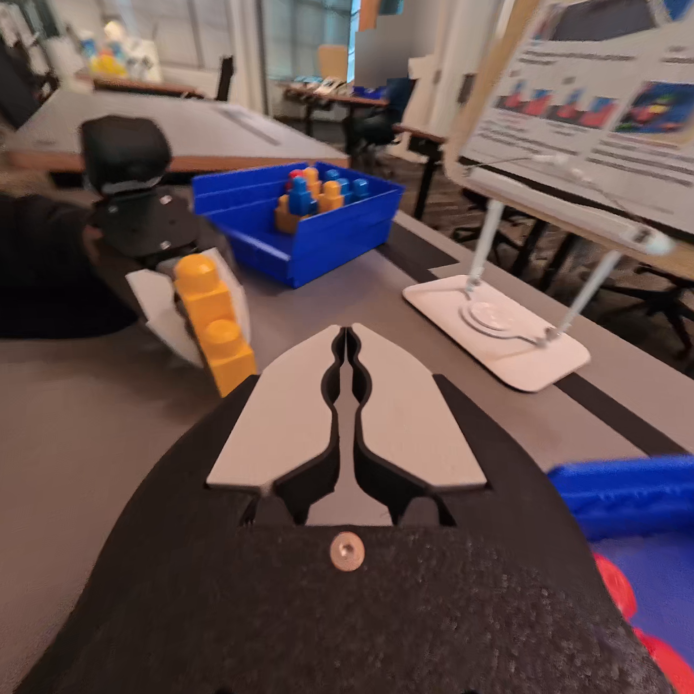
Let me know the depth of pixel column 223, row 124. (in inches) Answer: 40.8 inches
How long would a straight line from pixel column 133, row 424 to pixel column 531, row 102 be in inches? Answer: 19.6 inches
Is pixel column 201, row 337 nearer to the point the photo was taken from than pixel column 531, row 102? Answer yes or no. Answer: yes
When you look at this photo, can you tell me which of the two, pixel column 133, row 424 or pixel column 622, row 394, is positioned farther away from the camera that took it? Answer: pixel column 622, row 394
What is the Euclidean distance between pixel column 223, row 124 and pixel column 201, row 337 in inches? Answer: 46.5 inches
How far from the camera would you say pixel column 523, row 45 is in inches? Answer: 12.4 inches
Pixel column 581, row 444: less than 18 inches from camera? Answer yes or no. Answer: yes
